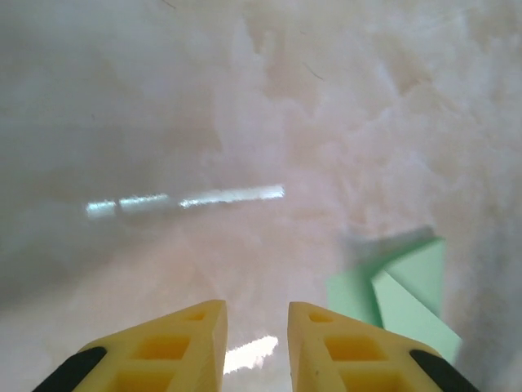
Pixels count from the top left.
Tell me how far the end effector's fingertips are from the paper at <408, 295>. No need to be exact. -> The paper at <408, 295> sits 14 cm from the gripper's fingertips.
